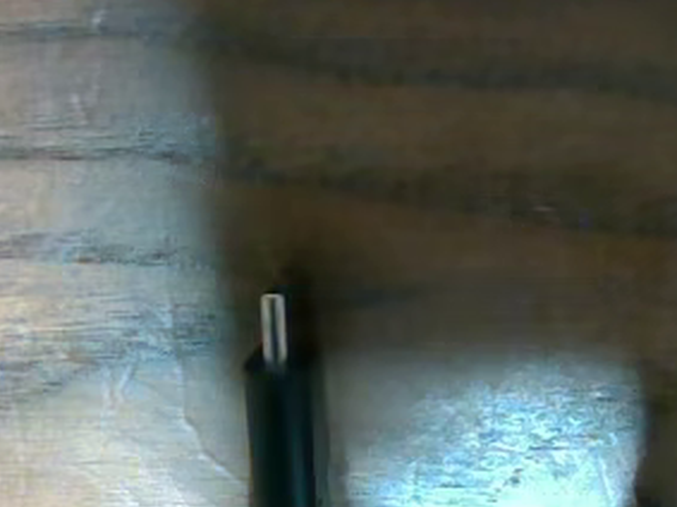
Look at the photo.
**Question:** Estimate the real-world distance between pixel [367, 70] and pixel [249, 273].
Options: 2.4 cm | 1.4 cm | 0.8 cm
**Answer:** 2.4 cm

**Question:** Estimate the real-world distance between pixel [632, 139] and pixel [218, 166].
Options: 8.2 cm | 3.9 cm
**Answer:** 3.9 cm

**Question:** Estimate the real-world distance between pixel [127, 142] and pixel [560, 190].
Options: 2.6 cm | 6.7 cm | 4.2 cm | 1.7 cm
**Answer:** 4.2 cm

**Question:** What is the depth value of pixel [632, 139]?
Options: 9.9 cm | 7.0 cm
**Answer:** 7.0 cm

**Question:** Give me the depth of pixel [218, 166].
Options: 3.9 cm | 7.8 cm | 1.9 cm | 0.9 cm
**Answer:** 7.8 cm

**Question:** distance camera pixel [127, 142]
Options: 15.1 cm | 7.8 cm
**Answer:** 7.8 cm

